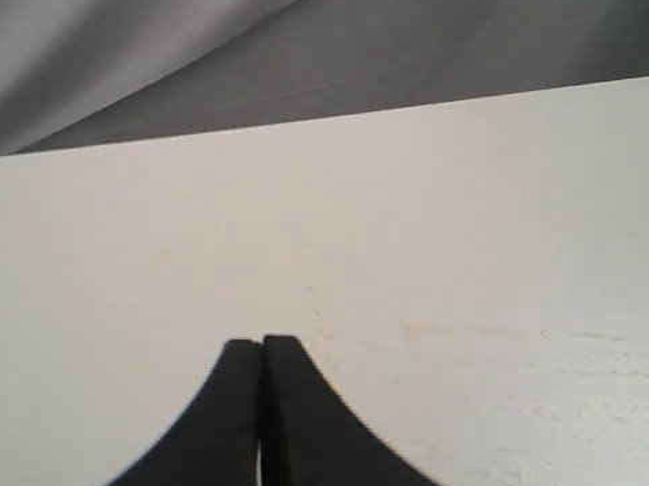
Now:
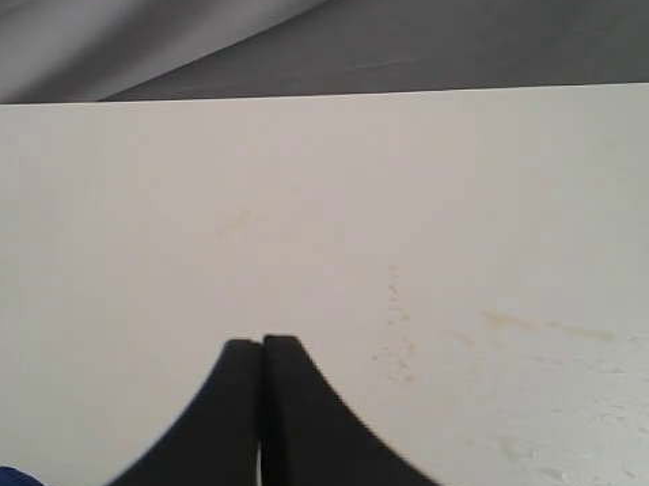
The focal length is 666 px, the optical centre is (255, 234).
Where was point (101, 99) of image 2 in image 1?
[17, 151]
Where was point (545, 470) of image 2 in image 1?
[470, 469]
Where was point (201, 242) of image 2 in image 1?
[125, 285]
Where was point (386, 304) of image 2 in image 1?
[310, 326]
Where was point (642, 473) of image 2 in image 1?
[560, 459]
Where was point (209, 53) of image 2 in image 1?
[125, 96]
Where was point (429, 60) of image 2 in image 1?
[340, 85]
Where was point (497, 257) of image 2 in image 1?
[412, 268]
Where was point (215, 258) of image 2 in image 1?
[140, 300]
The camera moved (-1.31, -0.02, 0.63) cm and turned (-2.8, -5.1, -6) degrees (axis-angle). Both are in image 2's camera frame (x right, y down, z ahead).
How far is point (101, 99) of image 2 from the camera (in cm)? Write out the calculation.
In image 1: (17, 151)
Lens distortion: small
Without the rotation = (17, 151) rotated by (2.8, 5.1, 6) degrees = (92, 99)
Disparity in x = 92 − 101 = -9 px, too small to triangulate
Estimated depth ≈ 120.5 cm
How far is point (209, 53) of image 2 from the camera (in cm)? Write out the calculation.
In image 1: (125, 96)
Lens distortion: small
Without the rotation = (125, 96) rotated by (2.8, 5.1, 6) degrees = (201, 54)
Disparity in x = 201 − 209 = -8 px, too small to triangulate
Estimated depth ≈ 115.6 cm
